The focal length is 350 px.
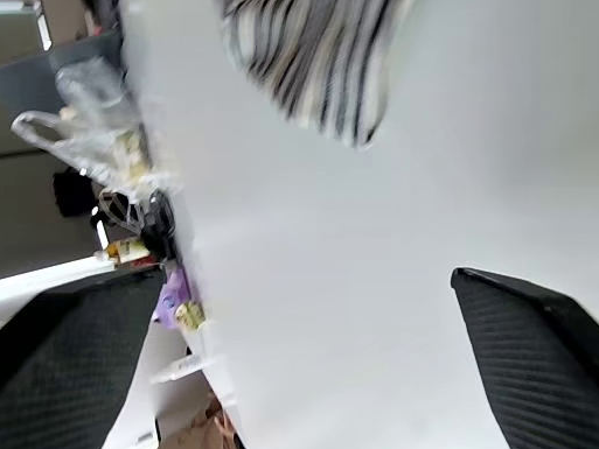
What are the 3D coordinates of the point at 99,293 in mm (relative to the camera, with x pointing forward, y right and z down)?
(71, -39, 14)

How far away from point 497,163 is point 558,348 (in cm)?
7.2

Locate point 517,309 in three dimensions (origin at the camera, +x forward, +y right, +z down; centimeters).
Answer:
(6.5, 4.2, 1.6)

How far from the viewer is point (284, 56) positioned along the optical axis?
0.20m

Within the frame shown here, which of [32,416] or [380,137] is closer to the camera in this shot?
[32,416]

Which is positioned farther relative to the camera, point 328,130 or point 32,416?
point 328,130

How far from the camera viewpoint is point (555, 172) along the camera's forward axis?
0.10 m

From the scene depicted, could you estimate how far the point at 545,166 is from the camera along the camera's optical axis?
0.325 ft

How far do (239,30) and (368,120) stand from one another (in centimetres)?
12.2

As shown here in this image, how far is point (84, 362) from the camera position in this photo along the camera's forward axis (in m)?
0.07

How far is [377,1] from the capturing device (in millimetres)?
138

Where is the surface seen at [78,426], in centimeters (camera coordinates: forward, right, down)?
(6.2, -4.0, 3.6)

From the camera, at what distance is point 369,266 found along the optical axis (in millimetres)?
182

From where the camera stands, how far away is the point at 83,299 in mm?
66

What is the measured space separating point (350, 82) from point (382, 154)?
34 millimetres

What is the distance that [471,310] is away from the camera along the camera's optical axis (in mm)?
84

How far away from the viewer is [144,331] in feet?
0.28

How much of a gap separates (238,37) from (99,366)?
21.8cm

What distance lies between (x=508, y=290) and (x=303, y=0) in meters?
0.17
